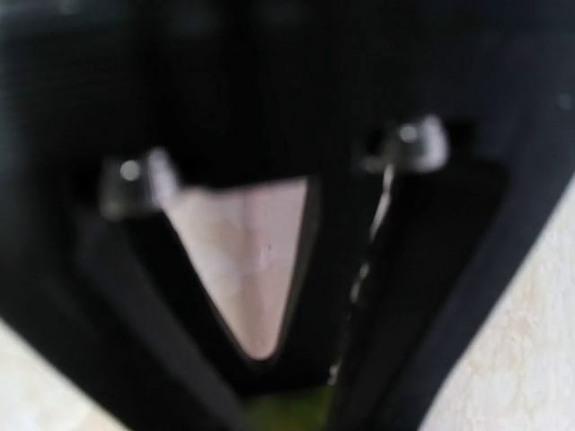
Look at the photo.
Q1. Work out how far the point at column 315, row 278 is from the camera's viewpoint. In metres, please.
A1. 0.079 m

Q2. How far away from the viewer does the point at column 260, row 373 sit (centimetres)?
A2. 8.6 cm

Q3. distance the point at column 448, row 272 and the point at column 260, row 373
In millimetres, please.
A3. 50 mm

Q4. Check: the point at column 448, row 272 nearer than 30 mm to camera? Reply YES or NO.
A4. NO

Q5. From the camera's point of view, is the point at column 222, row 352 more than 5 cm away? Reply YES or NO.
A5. YES

